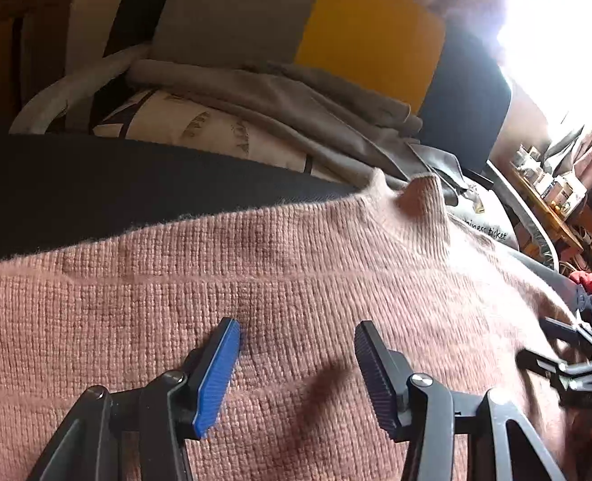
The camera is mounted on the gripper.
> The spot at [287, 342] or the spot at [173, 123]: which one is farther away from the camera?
The spot at [173, 123].
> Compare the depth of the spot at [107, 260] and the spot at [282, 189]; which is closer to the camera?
The spot at [107, 260].
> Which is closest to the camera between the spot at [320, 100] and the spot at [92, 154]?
The spot at [92, 154].
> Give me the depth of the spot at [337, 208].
~0.202 meters.
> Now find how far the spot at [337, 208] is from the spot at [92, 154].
~0.206 meters.
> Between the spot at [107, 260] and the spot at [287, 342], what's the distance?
~0.109 meters.
